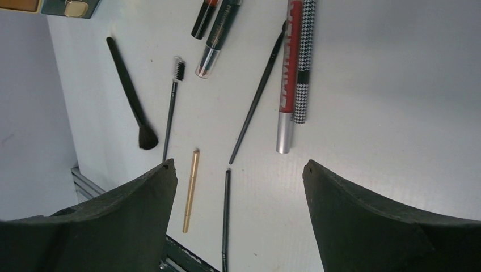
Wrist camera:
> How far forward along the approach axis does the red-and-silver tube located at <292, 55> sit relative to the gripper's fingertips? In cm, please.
9.7 centimeters
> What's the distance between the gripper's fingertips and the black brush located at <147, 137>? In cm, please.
27.0 centimeters
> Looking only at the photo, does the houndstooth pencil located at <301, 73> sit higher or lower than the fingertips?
Higher
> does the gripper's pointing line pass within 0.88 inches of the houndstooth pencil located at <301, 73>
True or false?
False
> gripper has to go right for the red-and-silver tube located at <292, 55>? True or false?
True
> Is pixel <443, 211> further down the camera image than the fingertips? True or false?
True
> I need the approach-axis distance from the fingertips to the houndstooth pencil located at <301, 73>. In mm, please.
87 millimeters
